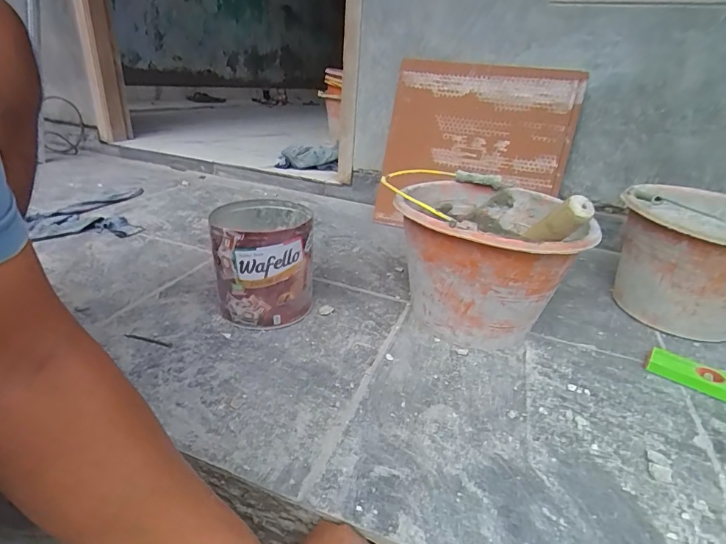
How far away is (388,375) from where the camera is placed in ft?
1.806

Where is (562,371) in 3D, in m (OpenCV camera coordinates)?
(0.282, 0.141, 0.582)

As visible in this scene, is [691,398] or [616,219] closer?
[691,398]

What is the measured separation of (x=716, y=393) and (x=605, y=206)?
0.531m

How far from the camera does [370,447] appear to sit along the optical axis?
447 mm

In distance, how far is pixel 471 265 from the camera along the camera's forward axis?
53.9 centimetres

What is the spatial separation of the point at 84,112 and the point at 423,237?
62.00 inches

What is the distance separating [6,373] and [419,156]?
1.005 m

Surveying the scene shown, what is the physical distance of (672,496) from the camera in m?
0.416

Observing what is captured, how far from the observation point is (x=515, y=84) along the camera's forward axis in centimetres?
91.2

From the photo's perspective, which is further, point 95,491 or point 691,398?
point 691,398

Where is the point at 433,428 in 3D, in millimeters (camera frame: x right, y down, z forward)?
(81, 180, 473)

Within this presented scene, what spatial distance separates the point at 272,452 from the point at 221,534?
14.0 centimetres

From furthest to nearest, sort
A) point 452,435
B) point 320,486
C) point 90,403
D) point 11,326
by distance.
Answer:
point 452,435 > point 320,486 > point 90,403 > point 11,326

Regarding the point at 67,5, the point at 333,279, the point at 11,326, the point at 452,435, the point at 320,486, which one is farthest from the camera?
the point at 67,5

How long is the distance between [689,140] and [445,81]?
1.723ft

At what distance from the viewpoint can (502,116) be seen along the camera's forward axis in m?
0.929

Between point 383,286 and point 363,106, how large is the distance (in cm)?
63.3

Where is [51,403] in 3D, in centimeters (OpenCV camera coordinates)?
(-18.6, 7.9, 24.6)

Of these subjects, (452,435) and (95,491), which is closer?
(95,491)

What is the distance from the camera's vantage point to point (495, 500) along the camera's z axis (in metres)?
0.402

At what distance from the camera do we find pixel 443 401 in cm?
51.4

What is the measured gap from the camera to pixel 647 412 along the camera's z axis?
0.523 meters
